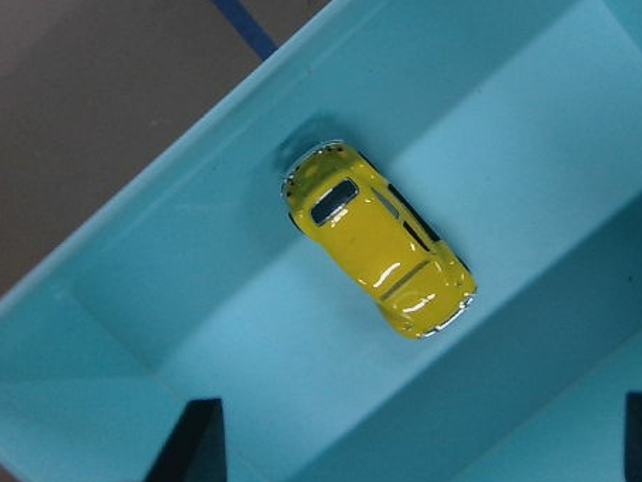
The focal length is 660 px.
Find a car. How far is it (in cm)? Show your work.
Pixel: (345, 207)
Endpoints: (299, 158), (453, 320)
Span in pixels = sqrt((453 - 299)^2 + (320 - 158)^2) = 224 px
Physical span: about 10.9 cm
Depth = focal length * physical span / span in pixels = 660 * 10.9 / 224 = 32.1 cm
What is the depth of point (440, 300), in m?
0.314
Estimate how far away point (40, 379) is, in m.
0.288
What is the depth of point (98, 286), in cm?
34.0
